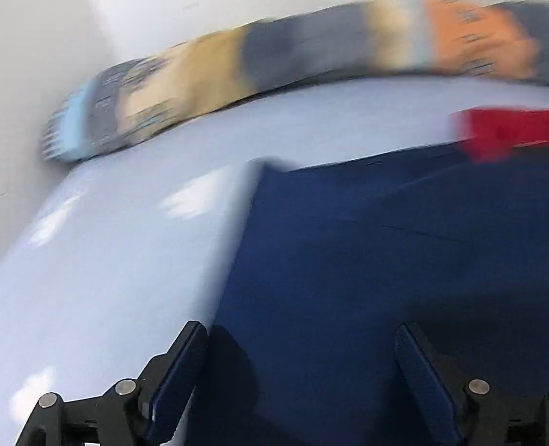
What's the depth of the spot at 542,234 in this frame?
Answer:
117 mm
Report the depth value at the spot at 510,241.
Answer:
124 mm
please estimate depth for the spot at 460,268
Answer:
128 mm
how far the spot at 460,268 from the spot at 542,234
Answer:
61 mm
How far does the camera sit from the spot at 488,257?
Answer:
124 mm
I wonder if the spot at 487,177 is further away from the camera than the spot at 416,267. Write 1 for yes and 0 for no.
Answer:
1
